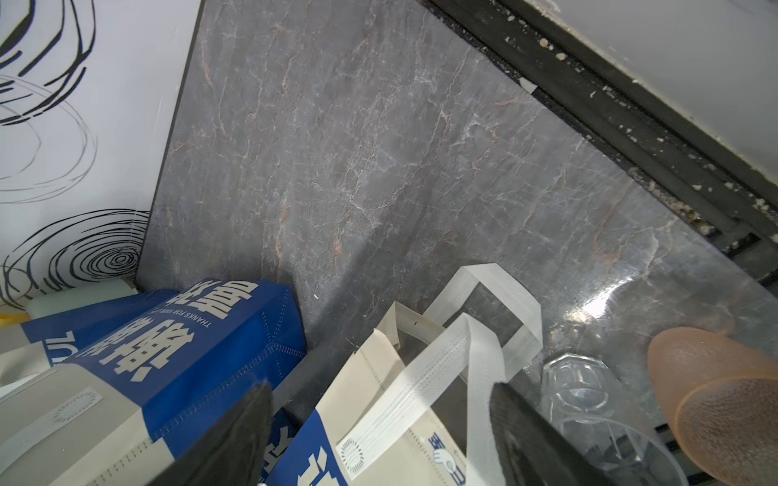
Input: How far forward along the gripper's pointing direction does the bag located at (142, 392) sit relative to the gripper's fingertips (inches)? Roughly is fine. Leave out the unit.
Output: 4
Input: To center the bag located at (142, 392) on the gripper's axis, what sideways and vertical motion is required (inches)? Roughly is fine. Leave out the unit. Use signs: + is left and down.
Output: [9, 6]
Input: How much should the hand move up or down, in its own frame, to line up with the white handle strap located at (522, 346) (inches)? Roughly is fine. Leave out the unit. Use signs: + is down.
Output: 5
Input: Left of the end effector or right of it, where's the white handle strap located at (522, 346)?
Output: right
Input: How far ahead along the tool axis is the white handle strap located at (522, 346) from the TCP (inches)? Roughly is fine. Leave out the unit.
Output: 6
